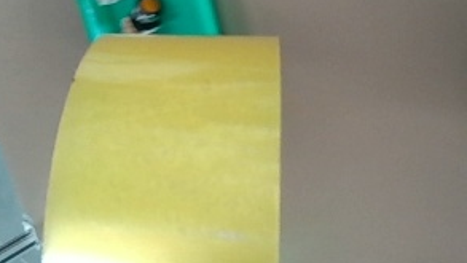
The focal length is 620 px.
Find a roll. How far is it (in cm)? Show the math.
Pixel: (166, 222)
Edge pixels: (43, 236), (278, 240)
Size in the image = sqrt((278 - 43)^2 + (240 - 236)^2) = 235 px
True size: about 5.5 cm
Depth = focal length * true size / size in the image = 620 * 5.5 / 235 = 14.5 cm
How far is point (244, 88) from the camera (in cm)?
14.7
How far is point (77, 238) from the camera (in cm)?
14.1
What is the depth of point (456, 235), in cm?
59.8
